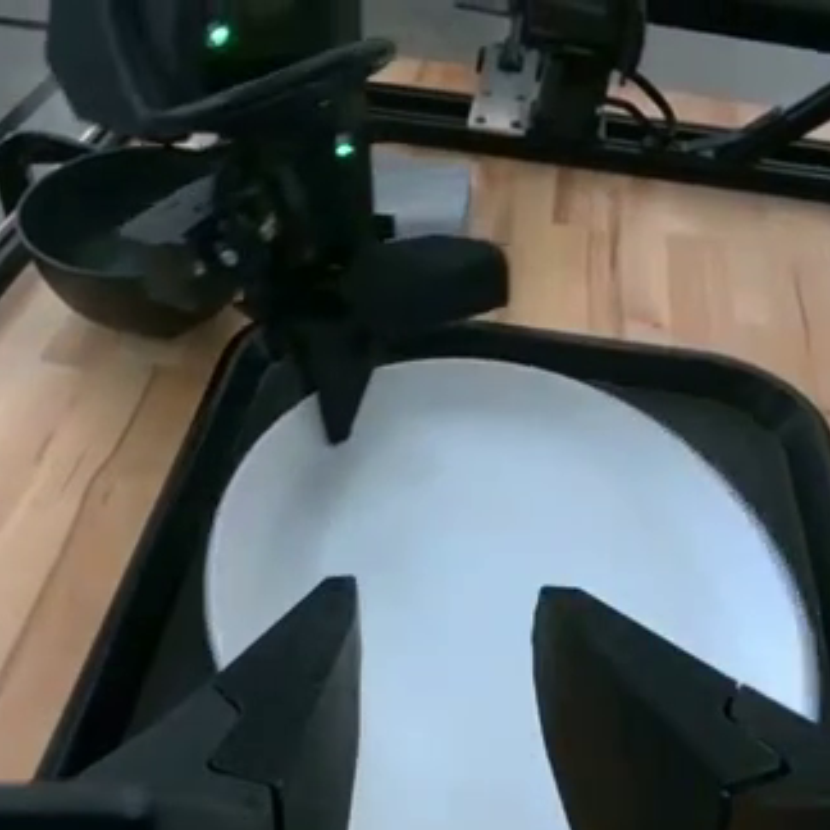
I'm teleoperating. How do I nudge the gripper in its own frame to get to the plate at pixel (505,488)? Using the gripper's own axes, the move from the fingertips to the plate at pixel (505,488) is 2.1 inches right, 3.7 inches down and 11.2 inches forward.
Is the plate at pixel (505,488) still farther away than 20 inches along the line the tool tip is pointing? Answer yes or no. No.
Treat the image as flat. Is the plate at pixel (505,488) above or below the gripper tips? The plate at pixel (505,488) appears above the gripper tips in the image.
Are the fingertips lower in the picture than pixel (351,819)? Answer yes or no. No.
